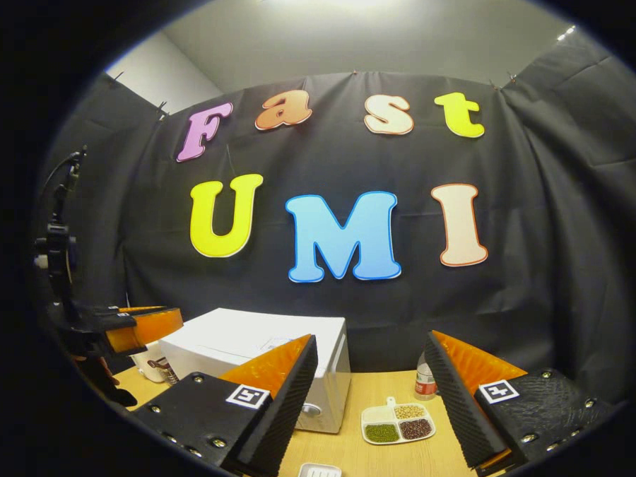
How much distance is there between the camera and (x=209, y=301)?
0.734 metres

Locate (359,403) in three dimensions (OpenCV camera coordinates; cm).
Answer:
(7.5, 48.8, 43.0)

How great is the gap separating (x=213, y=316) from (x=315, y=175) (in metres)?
0.583

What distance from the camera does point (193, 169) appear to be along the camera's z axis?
30.87 inches

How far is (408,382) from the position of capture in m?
0.486

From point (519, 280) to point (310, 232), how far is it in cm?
70.7

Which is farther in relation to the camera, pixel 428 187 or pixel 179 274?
pixel 179 274

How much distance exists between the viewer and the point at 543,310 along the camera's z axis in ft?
1.379

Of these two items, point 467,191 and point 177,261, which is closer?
point 467,191

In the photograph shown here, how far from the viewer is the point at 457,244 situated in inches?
23.17

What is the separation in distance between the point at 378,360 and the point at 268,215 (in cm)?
63.2

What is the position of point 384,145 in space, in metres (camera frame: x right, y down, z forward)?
(0.206, -0.350, 0.664)

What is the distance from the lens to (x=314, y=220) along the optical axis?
26.90 inches

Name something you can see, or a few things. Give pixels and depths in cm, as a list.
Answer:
- microwave [249,352]: 38.1 cm

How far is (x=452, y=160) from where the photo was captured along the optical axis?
2.021 ft

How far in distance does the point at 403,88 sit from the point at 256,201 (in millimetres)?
756

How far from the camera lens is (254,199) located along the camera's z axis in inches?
28.59

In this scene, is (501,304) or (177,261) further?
(177,261)
